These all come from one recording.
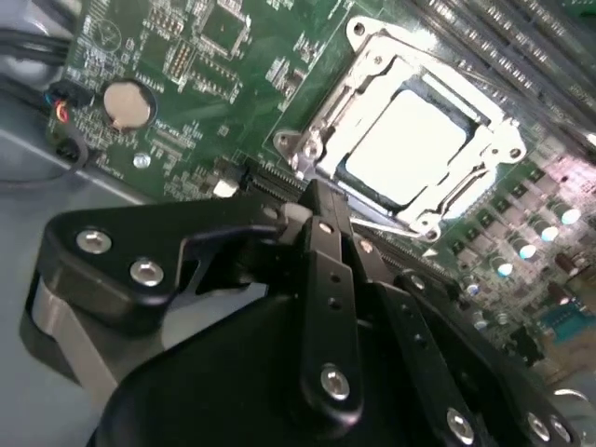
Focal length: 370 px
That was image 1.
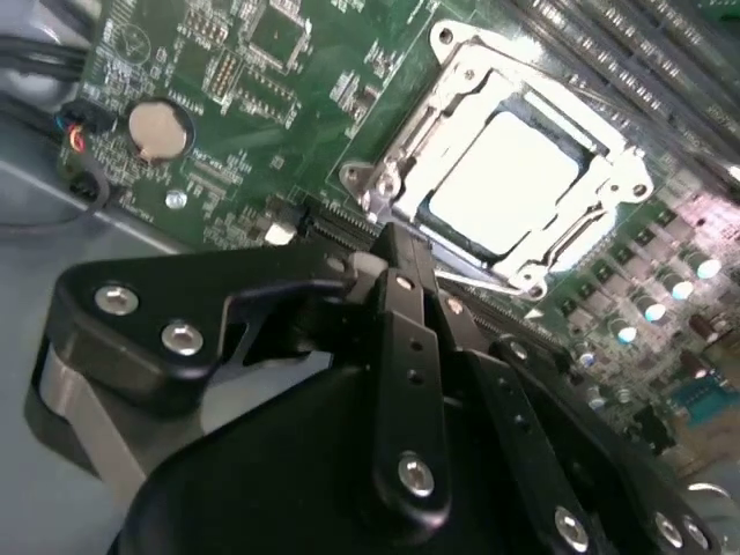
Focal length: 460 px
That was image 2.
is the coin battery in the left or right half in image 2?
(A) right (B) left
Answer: B
